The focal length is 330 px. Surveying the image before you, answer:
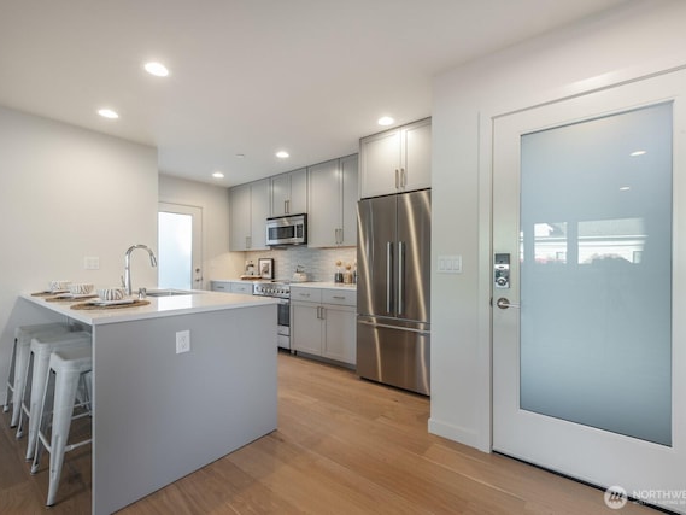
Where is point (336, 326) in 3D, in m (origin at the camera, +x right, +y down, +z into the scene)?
(-0.07, 0.77, 3.72)

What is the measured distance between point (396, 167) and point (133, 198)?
2.75 m

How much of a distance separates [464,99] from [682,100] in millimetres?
1028

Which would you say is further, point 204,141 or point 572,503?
point 204,141

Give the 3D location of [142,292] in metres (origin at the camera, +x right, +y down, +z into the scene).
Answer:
(-1.48, 0.26, 2.39)

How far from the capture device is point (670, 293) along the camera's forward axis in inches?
64.5

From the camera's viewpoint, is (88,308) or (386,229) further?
(386,229)

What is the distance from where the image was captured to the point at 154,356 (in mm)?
1684

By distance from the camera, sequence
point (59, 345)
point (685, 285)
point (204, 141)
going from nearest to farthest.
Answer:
point (685, 285)
point (59, 345)
point (204, 141)

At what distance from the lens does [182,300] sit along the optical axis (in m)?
2.12

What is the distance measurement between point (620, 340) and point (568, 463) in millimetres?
719

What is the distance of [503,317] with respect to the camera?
2.05 meters

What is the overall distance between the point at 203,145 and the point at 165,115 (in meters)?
0.75

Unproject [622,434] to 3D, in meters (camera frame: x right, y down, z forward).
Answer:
(1.41, 0.89, 1.74)

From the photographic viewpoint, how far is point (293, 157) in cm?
405

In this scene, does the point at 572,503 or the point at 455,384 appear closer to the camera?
the point at 572,503

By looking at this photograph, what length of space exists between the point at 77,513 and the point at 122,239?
253cm

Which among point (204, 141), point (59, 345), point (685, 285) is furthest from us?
point (204, 141)

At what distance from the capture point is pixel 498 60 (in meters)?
2.08

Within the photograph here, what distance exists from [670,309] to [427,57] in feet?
6.14

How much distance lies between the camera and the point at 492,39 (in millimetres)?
1951

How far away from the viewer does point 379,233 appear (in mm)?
3229

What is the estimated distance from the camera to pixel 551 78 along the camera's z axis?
1.91m
